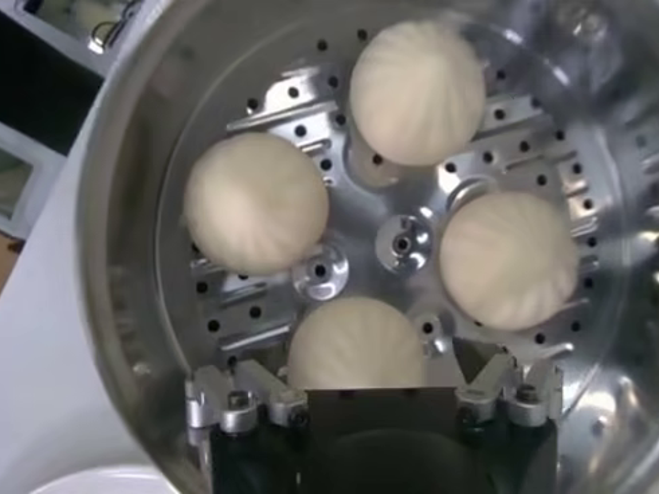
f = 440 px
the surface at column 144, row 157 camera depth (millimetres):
219
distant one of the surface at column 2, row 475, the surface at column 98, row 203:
surface at column 2, row 475
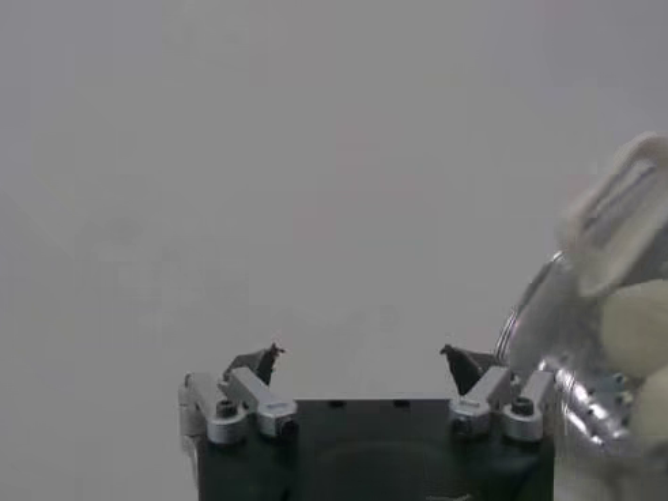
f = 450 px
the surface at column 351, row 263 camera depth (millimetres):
535
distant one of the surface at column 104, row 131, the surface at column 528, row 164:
surface at column 528, row 164
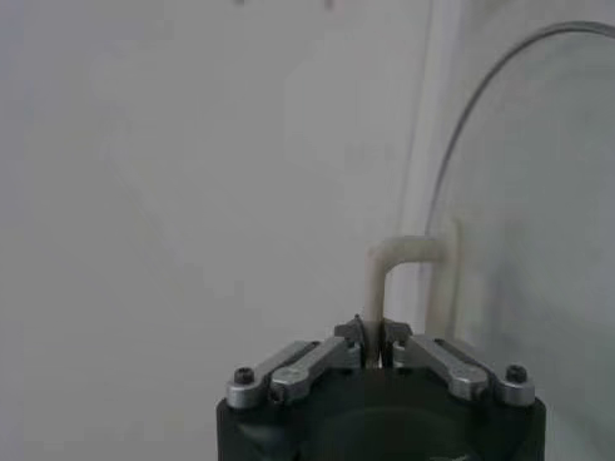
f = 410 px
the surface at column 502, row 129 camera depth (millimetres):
291
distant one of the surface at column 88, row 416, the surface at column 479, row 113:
surface at column 88, row 416
